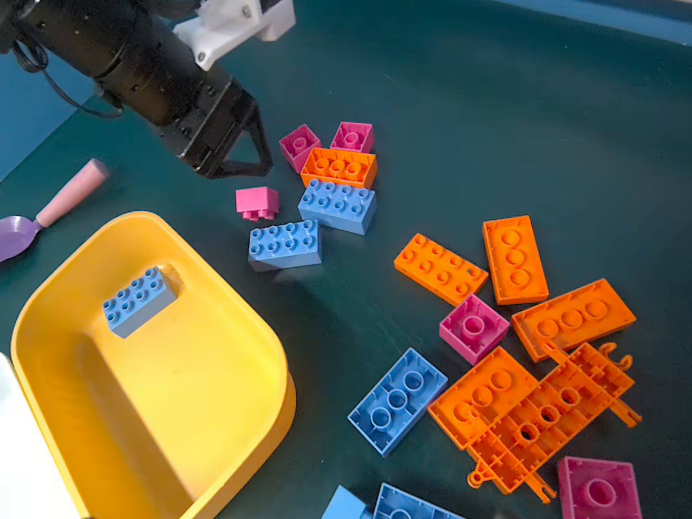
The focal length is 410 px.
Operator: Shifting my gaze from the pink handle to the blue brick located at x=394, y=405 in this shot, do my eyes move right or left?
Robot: right
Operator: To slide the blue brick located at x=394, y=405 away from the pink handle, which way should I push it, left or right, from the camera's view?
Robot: right
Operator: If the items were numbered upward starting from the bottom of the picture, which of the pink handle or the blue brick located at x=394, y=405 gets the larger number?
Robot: the pink handle
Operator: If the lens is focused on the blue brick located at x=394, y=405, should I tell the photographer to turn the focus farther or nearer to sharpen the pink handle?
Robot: farther
